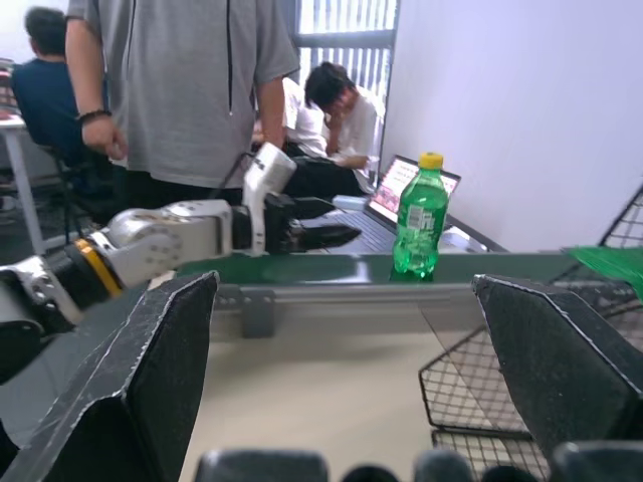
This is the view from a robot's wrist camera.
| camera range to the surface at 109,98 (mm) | 969 |
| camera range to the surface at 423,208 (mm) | 494 |
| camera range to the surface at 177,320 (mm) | 74 |
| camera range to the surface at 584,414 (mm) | 65 |
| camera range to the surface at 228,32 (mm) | 934 |
